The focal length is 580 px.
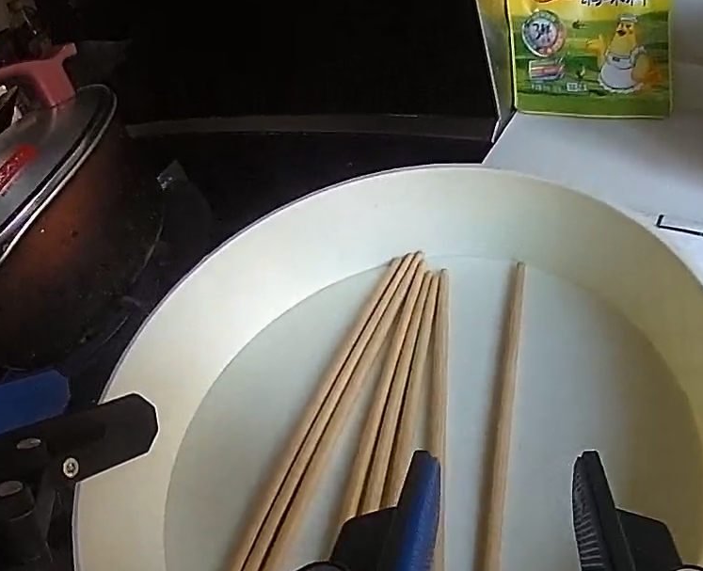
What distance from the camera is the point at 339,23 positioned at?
432mm

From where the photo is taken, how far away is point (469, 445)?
0.244 m

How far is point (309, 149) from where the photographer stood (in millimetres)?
511

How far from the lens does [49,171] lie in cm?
29.5

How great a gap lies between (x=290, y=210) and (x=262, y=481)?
14.0 cm

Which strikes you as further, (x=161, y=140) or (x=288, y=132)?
(x=161, y=140)

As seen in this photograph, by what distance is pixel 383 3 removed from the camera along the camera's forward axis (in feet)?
1.304

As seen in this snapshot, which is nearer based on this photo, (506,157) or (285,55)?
(506,157)

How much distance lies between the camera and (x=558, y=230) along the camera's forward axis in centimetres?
26.7

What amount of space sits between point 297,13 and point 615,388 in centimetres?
38.4

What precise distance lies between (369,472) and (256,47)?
40.3 centimetres

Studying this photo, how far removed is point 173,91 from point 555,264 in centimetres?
50.3

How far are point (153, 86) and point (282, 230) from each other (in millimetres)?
423

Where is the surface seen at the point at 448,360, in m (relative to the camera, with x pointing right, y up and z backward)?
(0.047, -0.037, -0.277)

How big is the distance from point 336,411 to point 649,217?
20.9 centimetres

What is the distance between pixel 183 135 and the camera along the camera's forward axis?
64.1cm

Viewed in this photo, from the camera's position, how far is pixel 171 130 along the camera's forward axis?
66.1 centimetres

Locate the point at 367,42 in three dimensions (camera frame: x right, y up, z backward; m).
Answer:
(0.004, 0.192, -0.434)

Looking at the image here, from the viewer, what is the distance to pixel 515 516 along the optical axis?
0.215m

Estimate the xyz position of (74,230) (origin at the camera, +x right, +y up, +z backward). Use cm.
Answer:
(-16.6, 3.5, -31.5)

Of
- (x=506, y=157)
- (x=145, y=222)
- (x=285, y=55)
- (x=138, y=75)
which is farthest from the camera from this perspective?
(x=138, y=75)

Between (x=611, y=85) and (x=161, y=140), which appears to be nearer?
(x=611, y=85)

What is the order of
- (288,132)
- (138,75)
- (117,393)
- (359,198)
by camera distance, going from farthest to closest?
(138,75) → (288,132) → (359,198) → (117,393)
